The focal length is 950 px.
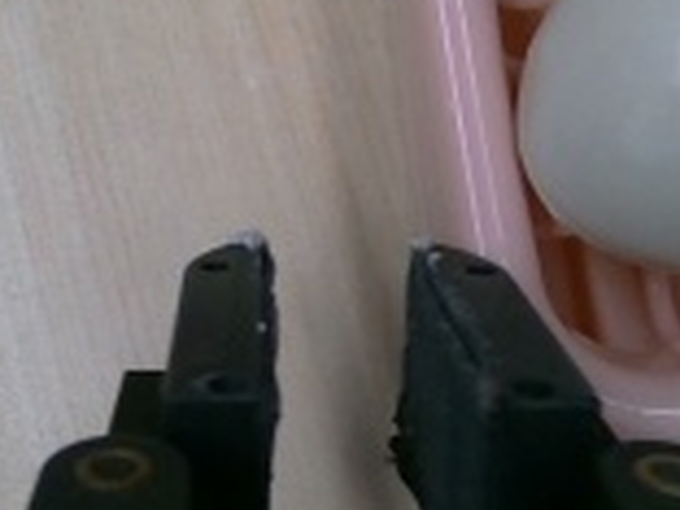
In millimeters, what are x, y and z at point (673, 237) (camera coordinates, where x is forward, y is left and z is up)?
(99, -33, 2)

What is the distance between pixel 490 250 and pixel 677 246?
21 millimetres

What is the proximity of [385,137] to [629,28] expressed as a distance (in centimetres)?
4.7

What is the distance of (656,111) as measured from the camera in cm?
9.5

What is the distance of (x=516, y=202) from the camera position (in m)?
0.09

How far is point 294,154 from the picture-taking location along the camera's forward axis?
0.455 feet

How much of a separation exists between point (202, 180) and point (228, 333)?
0.213 ft

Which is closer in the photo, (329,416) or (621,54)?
(621,54)

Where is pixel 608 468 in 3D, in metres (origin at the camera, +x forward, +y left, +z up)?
(0.071, -0.019, -0.015)

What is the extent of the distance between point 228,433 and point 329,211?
0.07 m

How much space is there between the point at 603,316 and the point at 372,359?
3.2 centimetres

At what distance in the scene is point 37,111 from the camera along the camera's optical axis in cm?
13.9

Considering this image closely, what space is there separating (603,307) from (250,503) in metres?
0.07

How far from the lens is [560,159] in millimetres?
103

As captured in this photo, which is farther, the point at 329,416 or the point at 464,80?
the point at 329,416

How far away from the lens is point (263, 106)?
0.14 m

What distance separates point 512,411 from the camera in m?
0.07

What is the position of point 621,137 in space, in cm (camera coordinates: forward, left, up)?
(9.7, -2.8, 1.2)

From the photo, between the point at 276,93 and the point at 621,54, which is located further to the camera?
the point at 276,93

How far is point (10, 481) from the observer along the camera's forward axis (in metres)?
0.13

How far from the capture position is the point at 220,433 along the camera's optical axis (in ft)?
0.22
